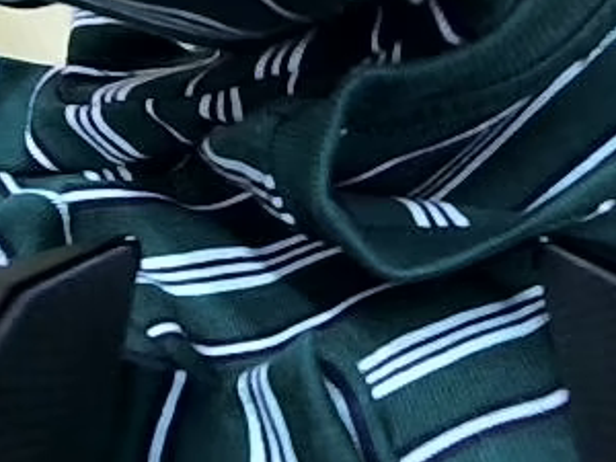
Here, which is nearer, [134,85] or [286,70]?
[286,70]

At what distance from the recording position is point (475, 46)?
0.296 feet

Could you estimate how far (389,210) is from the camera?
113 mm

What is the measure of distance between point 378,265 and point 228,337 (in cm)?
3.1

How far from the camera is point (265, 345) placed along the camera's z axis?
4.46 inches

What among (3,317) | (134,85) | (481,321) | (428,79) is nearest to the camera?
(3,317)

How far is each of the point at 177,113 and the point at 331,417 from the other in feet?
0.237

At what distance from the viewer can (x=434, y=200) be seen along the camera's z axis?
0.376 feet

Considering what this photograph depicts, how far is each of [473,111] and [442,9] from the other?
0.85 inches

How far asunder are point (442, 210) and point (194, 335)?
50 mm

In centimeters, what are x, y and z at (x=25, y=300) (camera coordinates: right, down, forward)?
(-3.1, 0.8, 7.2)

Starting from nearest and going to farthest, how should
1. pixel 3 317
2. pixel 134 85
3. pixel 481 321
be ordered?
pixel 3 317 < pixel 481 321 < pixel 134 85

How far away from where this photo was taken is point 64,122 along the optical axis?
15.2cm

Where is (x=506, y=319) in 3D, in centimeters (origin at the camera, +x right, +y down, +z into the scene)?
(3.7, 1.6, 11.6)

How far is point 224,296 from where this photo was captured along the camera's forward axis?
0.119 m

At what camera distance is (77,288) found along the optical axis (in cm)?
8.3

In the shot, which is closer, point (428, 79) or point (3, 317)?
point (3, 317)

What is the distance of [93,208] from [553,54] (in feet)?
0.315

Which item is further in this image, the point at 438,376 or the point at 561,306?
the point at 438,376

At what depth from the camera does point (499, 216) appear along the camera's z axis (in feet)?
0.362

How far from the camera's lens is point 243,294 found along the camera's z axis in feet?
0.394

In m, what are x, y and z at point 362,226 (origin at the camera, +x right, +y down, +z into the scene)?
(0.010, -0.001, 0.109)

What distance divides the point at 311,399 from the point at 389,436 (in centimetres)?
1.4
